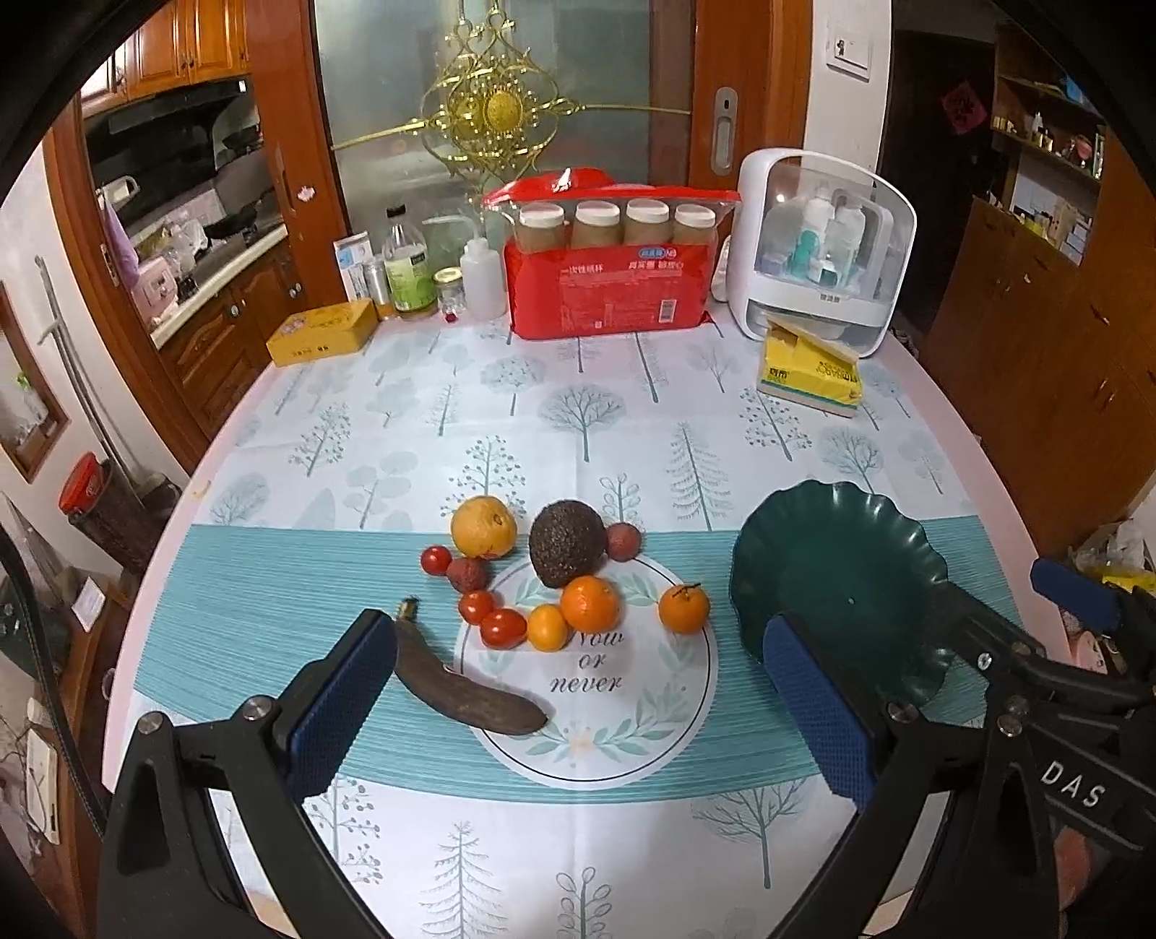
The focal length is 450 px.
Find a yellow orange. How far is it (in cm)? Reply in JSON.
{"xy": [482, 527], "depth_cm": 34.2}
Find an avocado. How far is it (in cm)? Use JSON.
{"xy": [568, 542], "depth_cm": 32.9}
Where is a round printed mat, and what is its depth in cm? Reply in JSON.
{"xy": [622, 687], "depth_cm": 30.1}
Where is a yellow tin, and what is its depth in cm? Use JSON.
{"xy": [321, 334], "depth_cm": 57.7}
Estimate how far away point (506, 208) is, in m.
0.439
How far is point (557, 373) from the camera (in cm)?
54.2
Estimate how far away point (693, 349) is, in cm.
57.3
